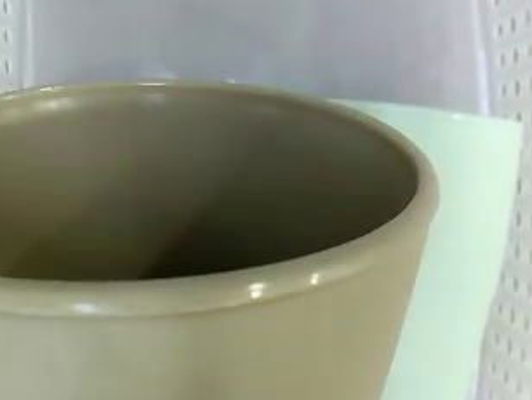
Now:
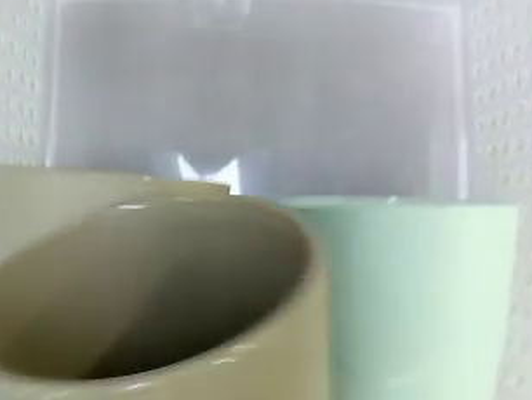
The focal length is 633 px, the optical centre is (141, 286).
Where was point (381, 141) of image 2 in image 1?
[391, 49]
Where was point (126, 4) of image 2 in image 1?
out of view
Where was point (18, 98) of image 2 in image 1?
out of view
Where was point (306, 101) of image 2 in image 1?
[307, 8]
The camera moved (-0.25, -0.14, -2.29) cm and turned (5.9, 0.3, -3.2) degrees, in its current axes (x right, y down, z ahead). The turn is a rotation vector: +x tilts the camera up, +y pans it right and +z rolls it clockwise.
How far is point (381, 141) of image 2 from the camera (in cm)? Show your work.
Same point in image 1: (391, 49)
Lens distortion: too large to triangulate
Estimated depth: about 24.7 cm
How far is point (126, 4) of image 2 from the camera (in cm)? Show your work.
Same point in image 1: out of view, so can't triangulate
Estimated depth: about 26.0 cm
